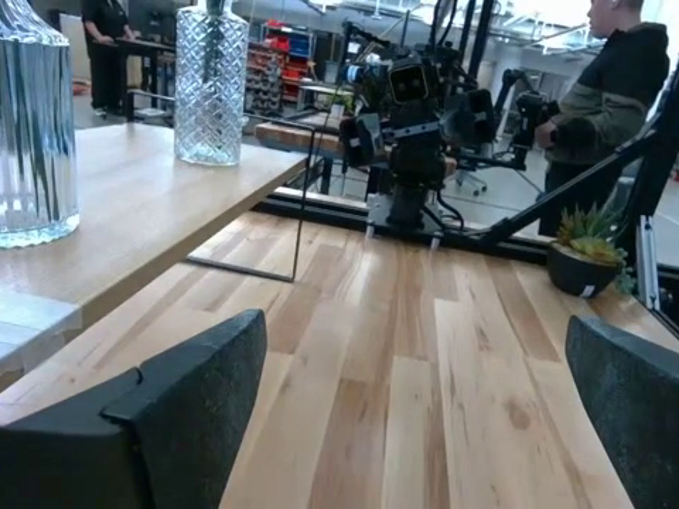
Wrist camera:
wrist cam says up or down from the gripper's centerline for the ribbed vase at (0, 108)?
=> up
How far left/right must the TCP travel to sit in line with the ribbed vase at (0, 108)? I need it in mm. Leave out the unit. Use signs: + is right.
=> -161
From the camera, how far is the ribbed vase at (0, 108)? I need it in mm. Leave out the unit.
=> 179
